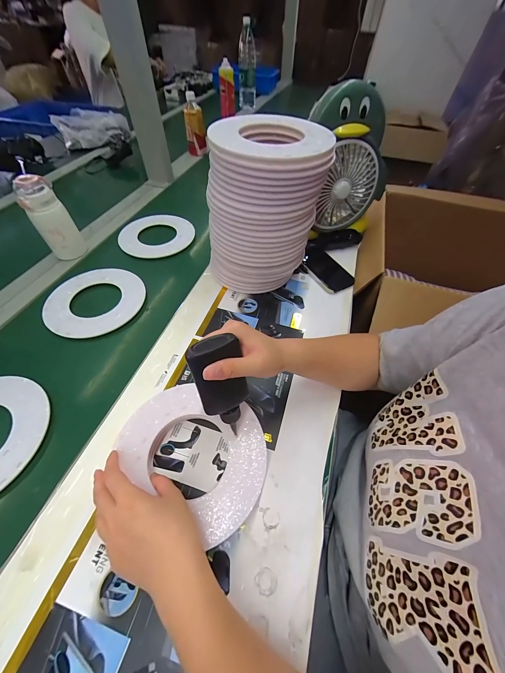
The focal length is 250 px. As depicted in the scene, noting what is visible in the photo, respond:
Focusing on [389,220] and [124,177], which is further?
[124,177]

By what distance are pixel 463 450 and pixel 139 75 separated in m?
1.112

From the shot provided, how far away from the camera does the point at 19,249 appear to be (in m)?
0.852

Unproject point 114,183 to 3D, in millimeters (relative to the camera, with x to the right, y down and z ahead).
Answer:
(-545, -608, 992)

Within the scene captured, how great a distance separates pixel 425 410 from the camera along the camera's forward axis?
28.3 centimetres

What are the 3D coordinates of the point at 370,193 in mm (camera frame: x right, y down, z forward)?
(290, -350, 614)

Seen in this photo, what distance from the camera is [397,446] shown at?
28.6 cm

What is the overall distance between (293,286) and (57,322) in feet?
1.598

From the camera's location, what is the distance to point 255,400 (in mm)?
406

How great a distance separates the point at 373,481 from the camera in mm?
293

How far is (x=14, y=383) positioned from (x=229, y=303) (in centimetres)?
39.0

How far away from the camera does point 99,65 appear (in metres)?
1.419

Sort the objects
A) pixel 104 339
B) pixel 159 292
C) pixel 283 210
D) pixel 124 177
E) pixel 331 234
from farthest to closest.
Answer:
pixel 124 177 > pixel 331 234 > pixel 159 292 > pixel 104 339 > pixel 283 210

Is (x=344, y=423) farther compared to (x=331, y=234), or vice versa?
(x=331, y=234)

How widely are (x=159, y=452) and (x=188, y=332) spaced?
212 millimetres

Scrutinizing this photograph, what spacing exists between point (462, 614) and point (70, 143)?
1.506 m

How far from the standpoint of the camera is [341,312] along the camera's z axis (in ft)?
1.819

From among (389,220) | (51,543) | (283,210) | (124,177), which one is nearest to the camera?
(51,543)

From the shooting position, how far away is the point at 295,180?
357 millimetres

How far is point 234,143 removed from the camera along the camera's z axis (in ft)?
1.188

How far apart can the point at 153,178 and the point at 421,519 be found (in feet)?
3.602

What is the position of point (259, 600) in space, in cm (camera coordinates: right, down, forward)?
(0.7, 28.7, 27.3)

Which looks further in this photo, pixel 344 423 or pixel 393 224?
pixel 393 224
